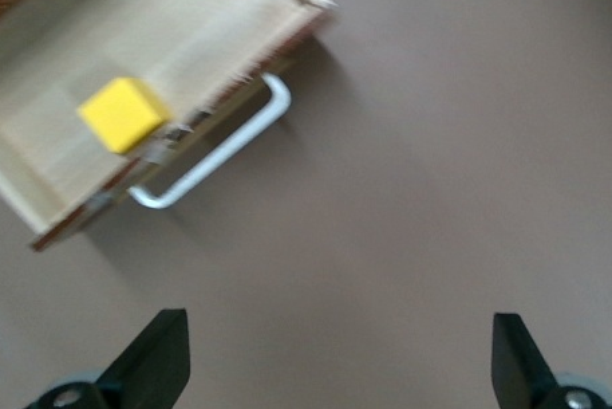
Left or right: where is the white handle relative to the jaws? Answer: Left, I think.
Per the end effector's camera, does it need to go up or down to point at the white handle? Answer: Up in the wrist-cam view.
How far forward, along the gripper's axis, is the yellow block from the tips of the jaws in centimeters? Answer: Roughly 28.7 centimeters ahead of the tips.
